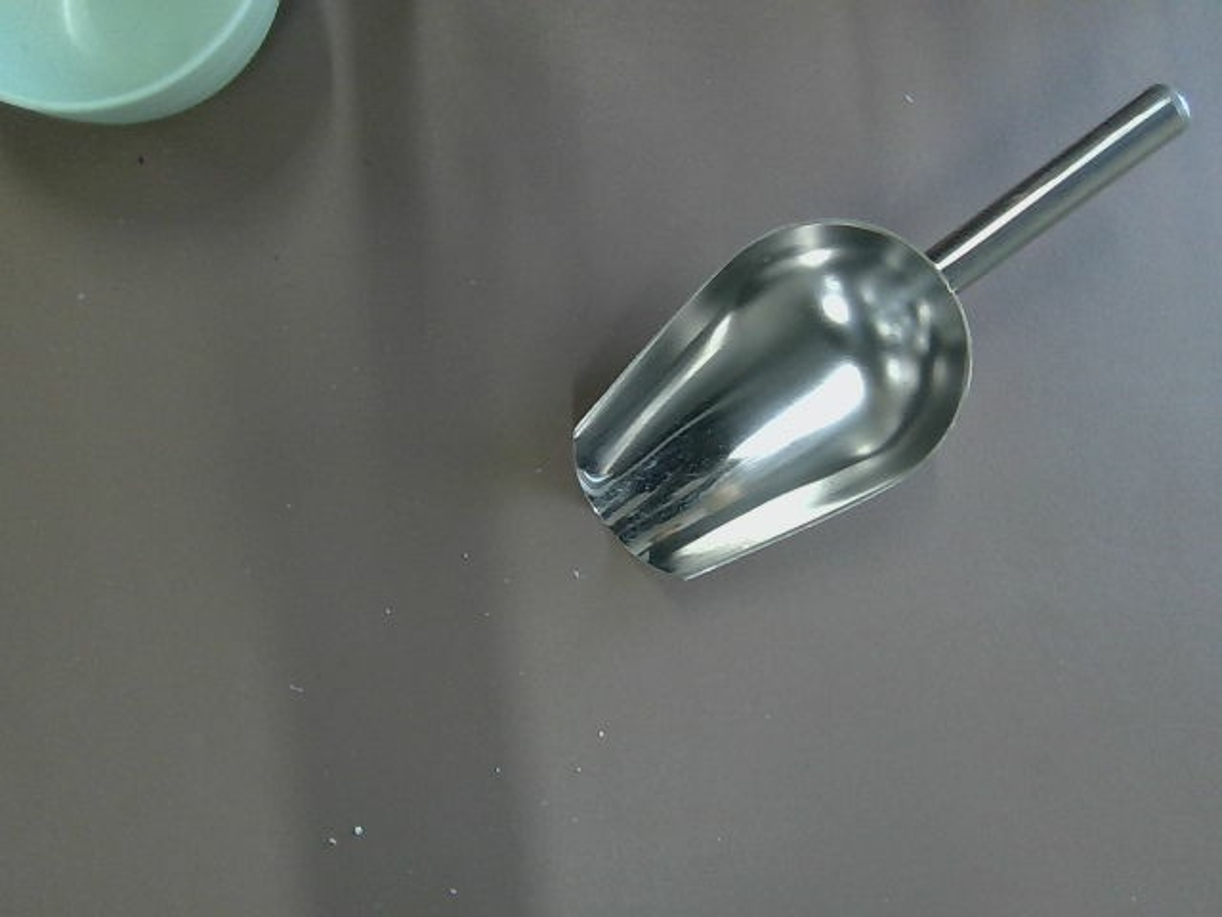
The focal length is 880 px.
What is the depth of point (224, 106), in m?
0.344
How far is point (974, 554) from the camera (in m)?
0.342
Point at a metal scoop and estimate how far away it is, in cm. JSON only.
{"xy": [772, 404], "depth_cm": 31.5}
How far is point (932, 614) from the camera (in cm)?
34.2
